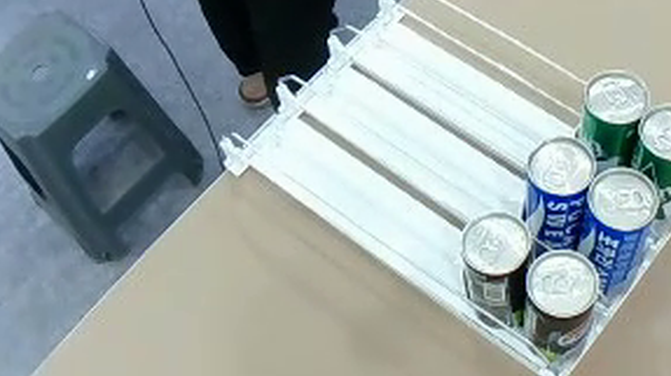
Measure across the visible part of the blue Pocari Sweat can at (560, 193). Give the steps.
Physical size ≈ 4.3 cm
Edge pixels: (528, 191), (586, 195)
Size in pixels = √((586 − 528)² + (195 − 191)²) = 58 px
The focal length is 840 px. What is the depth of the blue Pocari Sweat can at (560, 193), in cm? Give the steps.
Depth = focal length × physical size / size in pixels = 840 × 4.3 / 58 = 62.3 cm
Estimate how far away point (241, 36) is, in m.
1.70
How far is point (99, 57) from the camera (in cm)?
148.7
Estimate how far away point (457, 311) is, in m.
0.71
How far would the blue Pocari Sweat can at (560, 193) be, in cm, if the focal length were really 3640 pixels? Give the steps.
Depth = focal length × physical size / size in pixels = 3640 × 4.3 / 58 = 269.9 cm
